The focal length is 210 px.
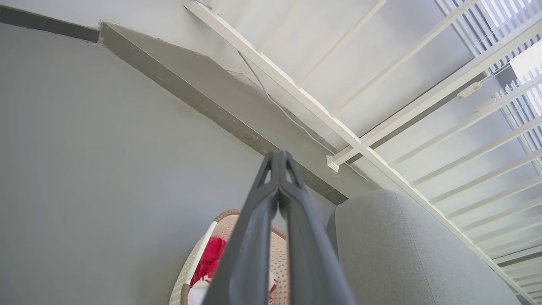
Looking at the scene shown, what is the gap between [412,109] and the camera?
0.772m

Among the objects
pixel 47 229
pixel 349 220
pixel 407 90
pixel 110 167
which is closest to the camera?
pixel 47 229

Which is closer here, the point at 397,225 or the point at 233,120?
the point at 397,225

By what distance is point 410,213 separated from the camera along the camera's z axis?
56.9 cm

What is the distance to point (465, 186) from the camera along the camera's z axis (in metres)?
0.966

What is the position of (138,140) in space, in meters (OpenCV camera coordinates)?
(-0.344, -0.014, 0.537)

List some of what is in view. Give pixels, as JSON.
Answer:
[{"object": "basket", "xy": [220, 225]}]

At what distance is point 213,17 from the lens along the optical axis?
26.07 inches

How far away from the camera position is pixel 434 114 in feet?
3.140

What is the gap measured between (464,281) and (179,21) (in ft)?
3.562

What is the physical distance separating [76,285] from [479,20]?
1.221 metres

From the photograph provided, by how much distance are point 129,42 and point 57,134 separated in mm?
351

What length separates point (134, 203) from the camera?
0.449 m

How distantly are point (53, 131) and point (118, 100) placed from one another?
0.177 m

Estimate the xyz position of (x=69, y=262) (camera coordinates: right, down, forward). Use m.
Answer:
(-0.342, 0.201, 0.330)

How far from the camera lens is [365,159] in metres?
1.177

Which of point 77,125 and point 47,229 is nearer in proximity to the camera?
point 47,229

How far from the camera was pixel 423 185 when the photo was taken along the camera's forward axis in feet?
3.342
